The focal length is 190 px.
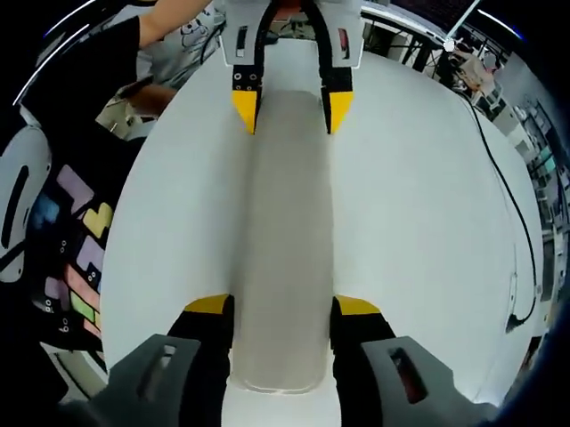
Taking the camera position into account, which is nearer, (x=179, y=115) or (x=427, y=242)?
(x=427, y=242)

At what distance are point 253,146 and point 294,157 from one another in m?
0.052

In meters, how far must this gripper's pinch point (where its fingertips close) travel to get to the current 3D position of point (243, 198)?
0.082

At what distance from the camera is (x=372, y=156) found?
162mm

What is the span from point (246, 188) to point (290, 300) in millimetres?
94

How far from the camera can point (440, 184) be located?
15.5cm

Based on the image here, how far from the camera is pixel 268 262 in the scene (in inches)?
4.13

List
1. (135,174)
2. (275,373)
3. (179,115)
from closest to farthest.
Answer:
1. (275,373)
2. (135,174)
3. (179,115)

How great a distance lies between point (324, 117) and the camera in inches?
6.45

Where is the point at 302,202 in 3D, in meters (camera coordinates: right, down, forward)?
(0.012, -0.007, 0.119)

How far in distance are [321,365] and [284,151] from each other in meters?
0.145

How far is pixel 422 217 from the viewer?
143mm

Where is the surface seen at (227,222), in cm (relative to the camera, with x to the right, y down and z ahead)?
(-4.2, 0.7, 14.1)

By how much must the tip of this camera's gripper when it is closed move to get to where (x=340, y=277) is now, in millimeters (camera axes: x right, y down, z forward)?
(31, -9, 0)

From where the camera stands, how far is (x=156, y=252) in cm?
13.2

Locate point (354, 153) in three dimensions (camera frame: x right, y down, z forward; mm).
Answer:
(67, -57, 163)

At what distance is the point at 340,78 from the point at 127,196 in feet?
0.761

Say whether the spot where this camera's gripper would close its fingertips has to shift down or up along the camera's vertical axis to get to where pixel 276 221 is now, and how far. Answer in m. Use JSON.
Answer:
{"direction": "up", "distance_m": 0.051}

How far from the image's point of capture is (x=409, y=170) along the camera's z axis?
0.158m

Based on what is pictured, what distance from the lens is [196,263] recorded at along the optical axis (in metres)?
0.130

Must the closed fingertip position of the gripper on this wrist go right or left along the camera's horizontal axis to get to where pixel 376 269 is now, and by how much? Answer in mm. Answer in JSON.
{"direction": "right", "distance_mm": 62}

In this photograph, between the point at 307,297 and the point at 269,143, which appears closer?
the point at 307,297

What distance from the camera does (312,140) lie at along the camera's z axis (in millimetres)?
141

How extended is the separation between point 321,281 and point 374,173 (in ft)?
0.365

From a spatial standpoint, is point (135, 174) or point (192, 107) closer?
point (135, 174)

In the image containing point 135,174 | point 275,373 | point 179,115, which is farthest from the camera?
point 179,115

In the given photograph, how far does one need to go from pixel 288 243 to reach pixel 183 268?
0.087 meters
